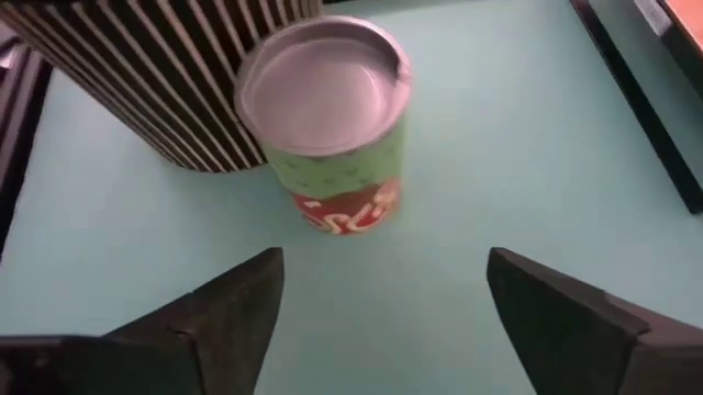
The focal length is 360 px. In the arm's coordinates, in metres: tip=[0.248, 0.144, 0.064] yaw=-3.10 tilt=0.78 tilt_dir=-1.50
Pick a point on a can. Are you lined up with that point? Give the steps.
Can: at (323, 92)
Spot straight below the gripper: (380, 300)
Offset right in the image ≈ -0.020 m
Offset up in the image ≈ 0.054 m
Image right, in the arm's axes = (cos(yaw), sin(yaw)) = (cos(-3.10), sin(-3.10)) = (-0.999, -0.042)
Image up, in the arm's axes = (-sin(yaw), cos(yaw)) = (0.042, -0.999)
Move = offset right * image right + offset up * image up = -0.020 * (-0.999, -0.042) + 0.054 * (0.042, -0.999) = (0.022, -0.053) m
Target = tip + move = (0.248, 0.144) + (0.022, -0.053) = (0.270, 0.091) m
Length of the move = sqrt(0.022^2 + (-0.053)^2) = 0.057 m
Lined up (within 0.02 m)? 0.057 >= 0.02, so no
